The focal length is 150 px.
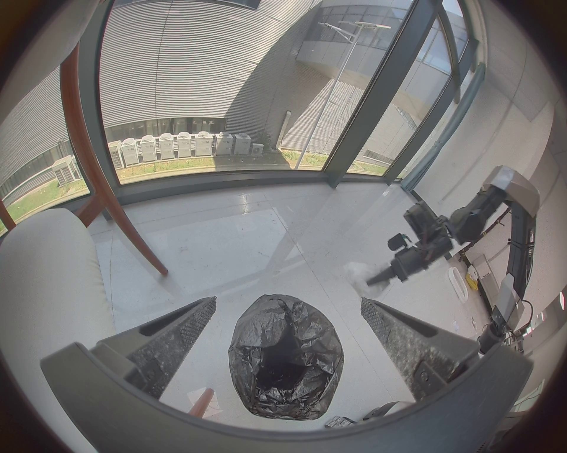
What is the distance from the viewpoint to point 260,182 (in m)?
0.809

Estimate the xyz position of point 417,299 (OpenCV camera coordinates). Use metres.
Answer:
(0.938, 0.511, 0.791)

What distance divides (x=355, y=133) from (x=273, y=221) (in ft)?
2.600

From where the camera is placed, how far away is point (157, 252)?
43.5 cm

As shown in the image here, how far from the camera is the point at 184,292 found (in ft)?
1.342

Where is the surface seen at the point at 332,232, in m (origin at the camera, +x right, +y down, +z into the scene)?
(0.280, 0.034, 0.839)

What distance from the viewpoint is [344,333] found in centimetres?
52.5

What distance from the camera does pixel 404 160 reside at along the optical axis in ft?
5.230

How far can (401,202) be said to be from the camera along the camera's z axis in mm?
1738

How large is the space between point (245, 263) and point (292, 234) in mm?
267

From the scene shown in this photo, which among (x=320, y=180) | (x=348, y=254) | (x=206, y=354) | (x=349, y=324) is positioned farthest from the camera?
(x=320, y=180)

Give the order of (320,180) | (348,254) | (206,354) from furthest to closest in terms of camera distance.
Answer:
(320,180)
(348,254)
(206,354)

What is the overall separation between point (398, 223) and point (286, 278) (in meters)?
1.366

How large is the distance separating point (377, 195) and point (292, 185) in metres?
1.073

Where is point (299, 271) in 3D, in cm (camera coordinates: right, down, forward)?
(6.8, 18.6, 62.5)

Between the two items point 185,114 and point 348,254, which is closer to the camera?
point 185,114

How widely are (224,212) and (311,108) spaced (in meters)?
0.673

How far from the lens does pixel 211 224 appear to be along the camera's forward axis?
22.88 inches

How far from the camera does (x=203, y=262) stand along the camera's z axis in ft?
1.607

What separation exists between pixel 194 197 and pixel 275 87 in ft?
1.902

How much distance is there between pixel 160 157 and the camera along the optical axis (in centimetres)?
47.2

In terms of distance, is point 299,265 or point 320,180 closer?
point 299,265

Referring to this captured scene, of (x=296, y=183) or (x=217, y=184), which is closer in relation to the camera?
(x=217, y=184)
